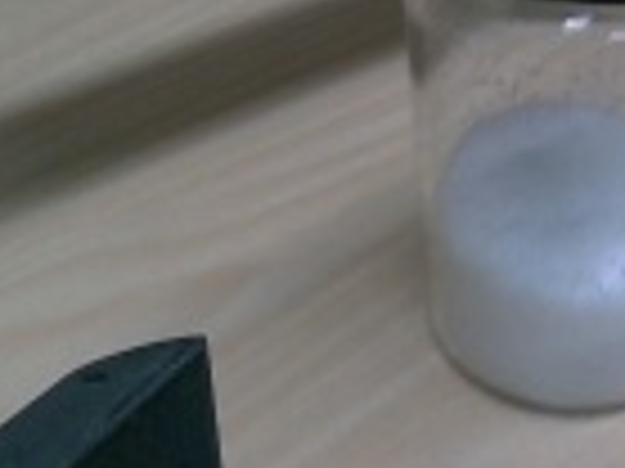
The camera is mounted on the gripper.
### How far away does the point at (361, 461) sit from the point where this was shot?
16.6 cm

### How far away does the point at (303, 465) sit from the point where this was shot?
16.7 cm

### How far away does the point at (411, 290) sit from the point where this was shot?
19.3 cm

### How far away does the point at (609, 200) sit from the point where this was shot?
14.2 cm

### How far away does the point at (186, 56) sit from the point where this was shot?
26.1 cm

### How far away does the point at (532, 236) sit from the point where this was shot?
14.9 cm

